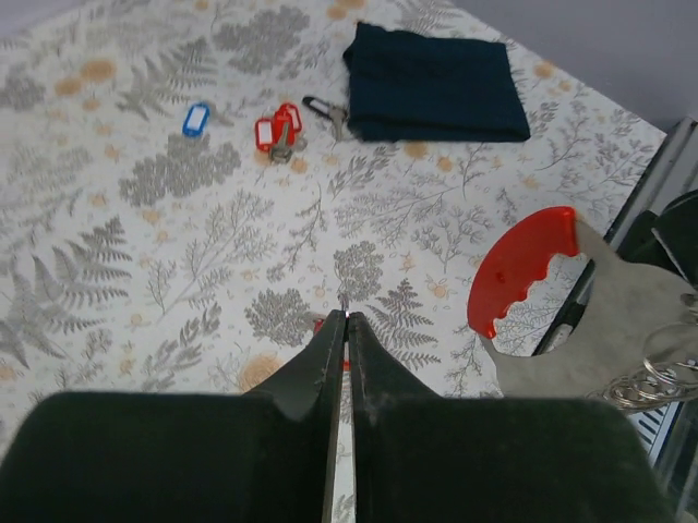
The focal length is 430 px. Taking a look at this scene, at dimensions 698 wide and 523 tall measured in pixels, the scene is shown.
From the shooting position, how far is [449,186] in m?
0.494

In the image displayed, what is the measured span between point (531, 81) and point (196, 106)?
0.456 metres

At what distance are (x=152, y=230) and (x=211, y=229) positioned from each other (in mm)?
58

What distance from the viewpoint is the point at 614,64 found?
609 millimetres

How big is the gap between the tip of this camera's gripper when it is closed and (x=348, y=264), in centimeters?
28.6

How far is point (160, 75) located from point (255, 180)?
0.646 ft

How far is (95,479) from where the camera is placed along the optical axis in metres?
0.031

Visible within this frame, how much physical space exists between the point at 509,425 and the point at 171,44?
0.639 metres

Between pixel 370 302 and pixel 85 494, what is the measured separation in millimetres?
391

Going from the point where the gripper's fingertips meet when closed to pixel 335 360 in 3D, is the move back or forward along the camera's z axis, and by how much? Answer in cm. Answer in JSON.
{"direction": "back", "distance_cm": 4.9}

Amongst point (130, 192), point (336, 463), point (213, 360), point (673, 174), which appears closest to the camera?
point (336, 463)

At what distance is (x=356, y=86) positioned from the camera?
519 millimetres

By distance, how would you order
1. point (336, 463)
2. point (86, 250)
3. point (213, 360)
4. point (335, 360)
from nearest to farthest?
point (335, 360)
point (336, 463)
point (213, 360)
point (86, 250)

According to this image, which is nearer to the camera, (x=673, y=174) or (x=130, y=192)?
(x=130, y=192)

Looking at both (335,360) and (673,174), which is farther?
(673,174)

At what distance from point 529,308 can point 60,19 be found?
2.205 ft

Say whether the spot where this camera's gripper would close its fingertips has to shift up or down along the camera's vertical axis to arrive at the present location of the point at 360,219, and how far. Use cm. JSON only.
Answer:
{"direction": "up", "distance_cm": 7.0}

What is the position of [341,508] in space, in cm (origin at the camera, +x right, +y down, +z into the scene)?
(-0.8, 19.5, 33.9)

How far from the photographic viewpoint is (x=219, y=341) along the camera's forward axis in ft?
1.262

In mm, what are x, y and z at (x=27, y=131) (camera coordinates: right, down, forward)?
(-354, -149, 458)

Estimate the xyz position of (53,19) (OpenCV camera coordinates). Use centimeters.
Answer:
(-38.0, -31.8, 53.7)

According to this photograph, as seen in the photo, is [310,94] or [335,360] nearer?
[335,360]

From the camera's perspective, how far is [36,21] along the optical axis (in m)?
0.531

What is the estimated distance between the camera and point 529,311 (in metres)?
0.437

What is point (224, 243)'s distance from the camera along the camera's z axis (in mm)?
428

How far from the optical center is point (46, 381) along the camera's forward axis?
352mm

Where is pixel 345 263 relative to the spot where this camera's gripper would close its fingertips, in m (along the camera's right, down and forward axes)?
(-0.003, -0.023, 0.286)
